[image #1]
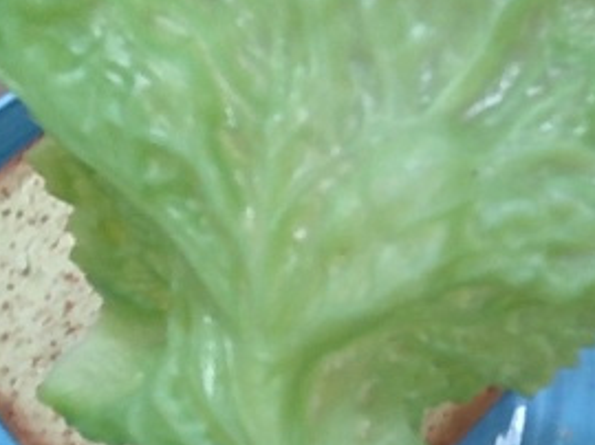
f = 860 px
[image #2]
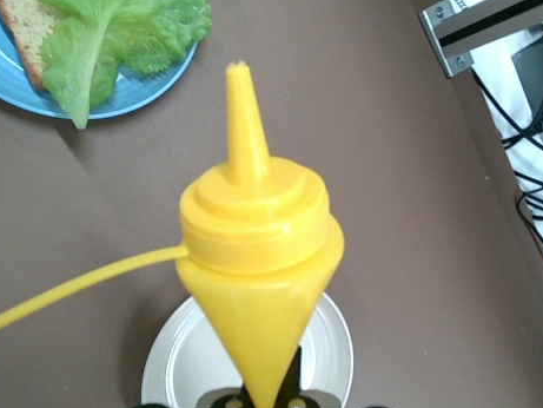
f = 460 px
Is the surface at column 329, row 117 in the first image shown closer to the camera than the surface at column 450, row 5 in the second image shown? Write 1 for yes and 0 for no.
1
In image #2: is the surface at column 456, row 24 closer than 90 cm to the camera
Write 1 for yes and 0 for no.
1
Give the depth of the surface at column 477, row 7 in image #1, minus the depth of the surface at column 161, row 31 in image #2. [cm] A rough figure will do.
-26 cm
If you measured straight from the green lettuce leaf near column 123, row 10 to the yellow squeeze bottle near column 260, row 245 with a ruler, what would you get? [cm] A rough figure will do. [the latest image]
31 cm
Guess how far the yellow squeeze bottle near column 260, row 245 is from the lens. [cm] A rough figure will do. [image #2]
11 cm
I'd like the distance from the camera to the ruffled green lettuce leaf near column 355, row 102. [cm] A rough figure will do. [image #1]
11 cm
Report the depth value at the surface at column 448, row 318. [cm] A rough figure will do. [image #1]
12 cm
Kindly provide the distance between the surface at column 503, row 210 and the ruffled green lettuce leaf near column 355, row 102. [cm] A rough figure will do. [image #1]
2 cm
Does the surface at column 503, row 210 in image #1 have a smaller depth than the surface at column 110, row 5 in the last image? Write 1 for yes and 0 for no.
1
